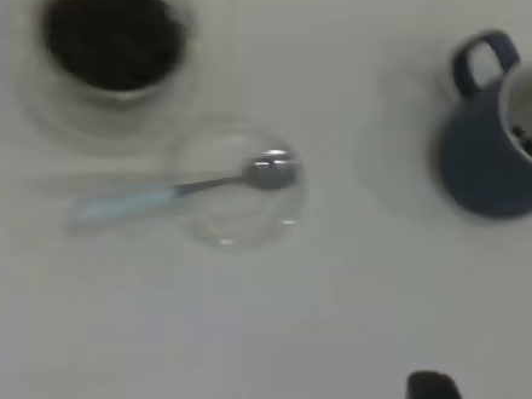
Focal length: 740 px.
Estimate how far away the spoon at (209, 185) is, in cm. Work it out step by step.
True span: about 14.6 cm
Opposite edges: (73, 220), (297, 164)
Span in the image = sqrt((297 - 73)^2 + (220 - 164)^2) = 231 px
Depth = focal length * true span / span in the image = 740 * 14.6 / 231 = 46.8 cm
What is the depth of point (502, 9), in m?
0.58
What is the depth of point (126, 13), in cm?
41.7
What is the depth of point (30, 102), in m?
0.46
